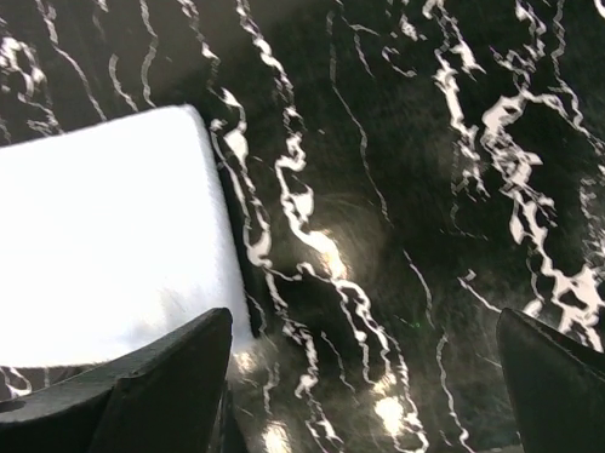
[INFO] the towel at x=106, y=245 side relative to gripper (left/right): Left
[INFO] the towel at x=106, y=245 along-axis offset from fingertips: 15.7 centimetres
